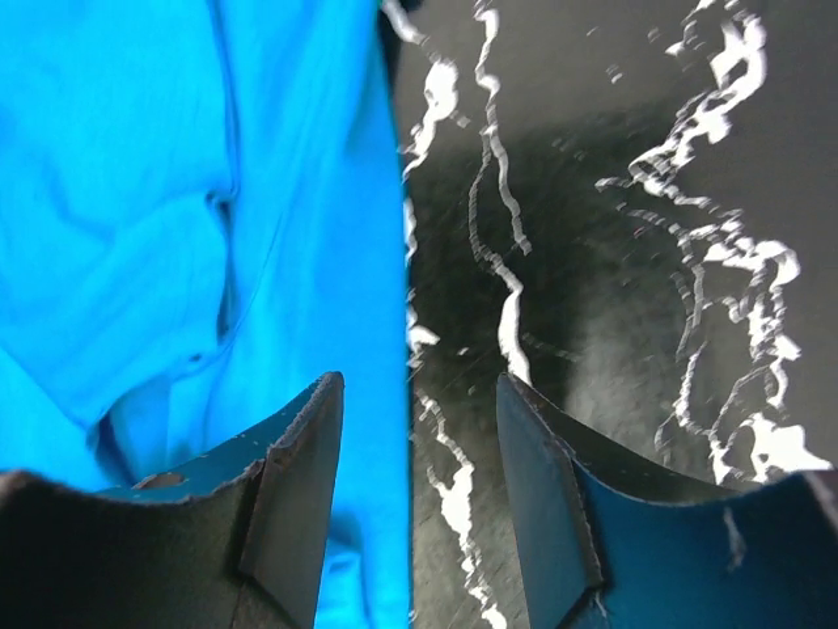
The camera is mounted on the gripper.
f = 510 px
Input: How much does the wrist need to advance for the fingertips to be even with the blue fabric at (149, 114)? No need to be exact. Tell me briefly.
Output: Looks like 11 centimeters.
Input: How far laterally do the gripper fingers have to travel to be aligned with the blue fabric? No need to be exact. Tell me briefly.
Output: 11 centimeters left or so.
